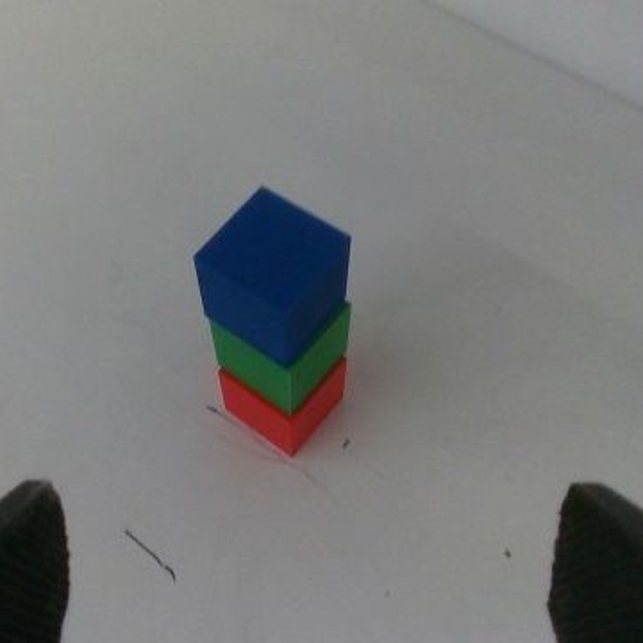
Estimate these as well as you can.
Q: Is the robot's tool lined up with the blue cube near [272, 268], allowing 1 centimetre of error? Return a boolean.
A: false
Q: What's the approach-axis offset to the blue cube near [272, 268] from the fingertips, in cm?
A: 22.7 centimetres
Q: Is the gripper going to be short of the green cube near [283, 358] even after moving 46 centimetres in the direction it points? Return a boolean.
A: false
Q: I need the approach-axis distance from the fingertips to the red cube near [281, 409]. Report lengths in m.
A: 0.276 metres
